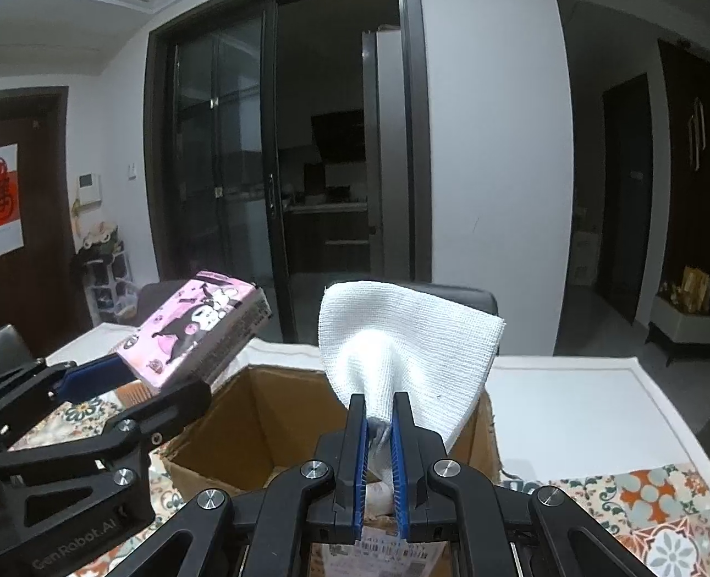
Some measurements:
In this image, the depth of the white tabletop at pixel 582,408 is roughly 40.7 centimetres.
The distance between the camera and the spot at pixel 652,426 comes out to 32.7 centimetres.
Of the folded white cloth at pixel 406,353 and the box at pixel 257,424, the camera is closer to the folded white cloth.
The camera is separated from the spot at pixel 592,292 by 286.3 centimetres.
The spot at pixel 429,362 appears at a camera distance of 13.2 centimetres.
